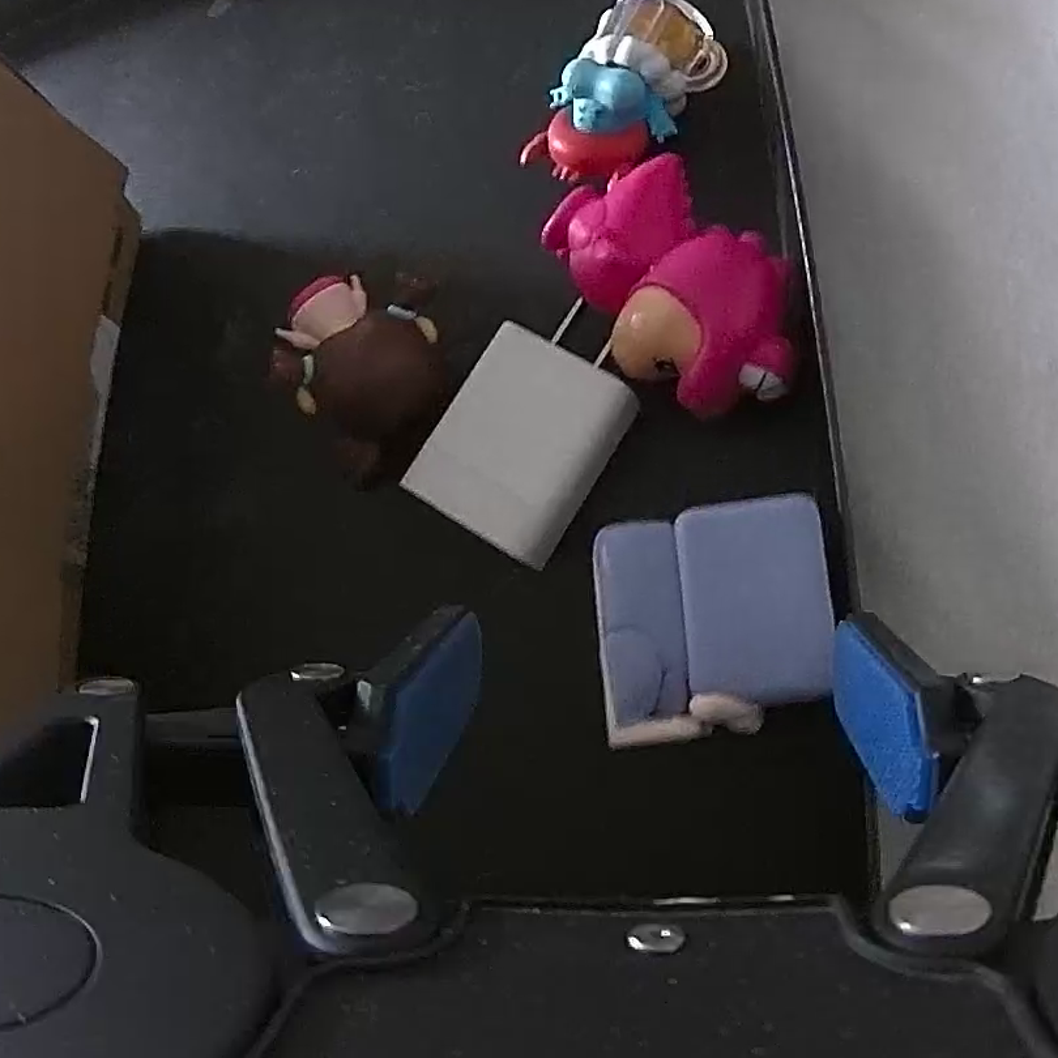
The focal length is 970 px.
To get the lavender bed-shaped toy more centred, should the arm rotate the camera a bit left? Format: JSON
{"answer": "no"}
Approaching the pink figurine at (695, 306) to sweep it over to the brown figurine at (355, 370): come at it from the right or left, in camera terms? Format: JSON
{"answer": "right"}
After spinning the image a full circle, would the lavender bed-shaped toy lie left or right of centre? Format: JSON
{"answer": "right"}
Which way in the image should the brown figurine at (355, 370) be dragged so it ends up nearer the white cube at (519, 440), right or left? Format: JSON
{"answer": "right"}
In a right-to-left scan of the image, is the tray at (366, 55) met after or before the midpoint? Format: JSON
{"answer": "after"}
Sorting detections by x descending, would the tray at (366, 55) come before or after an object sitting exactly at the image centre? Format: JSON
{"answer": "after"}
